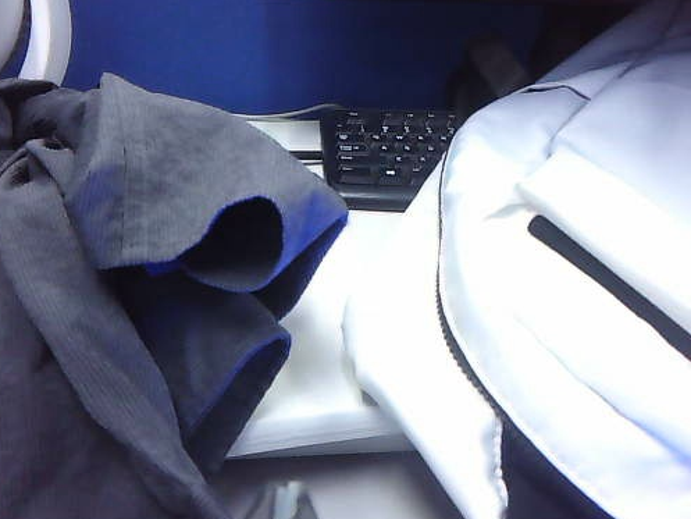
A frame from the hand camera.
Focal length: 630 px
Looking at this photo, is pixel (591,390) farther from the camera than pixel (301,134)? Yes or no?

no

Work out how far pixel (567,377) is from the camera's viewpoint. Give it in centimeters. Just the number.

22.1

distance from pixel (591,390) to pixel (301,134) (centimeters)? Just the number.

40.5

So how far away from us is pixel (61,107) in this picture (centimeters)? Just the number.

26.1

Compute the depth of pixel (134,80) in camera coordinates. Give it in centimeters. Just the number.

61.4

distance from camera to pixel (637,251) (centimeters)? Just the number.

24.0

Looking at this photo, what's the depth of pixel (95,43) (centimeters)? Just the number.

59.7

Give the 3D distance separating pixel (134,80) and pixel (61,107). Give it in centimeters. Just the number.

38.1

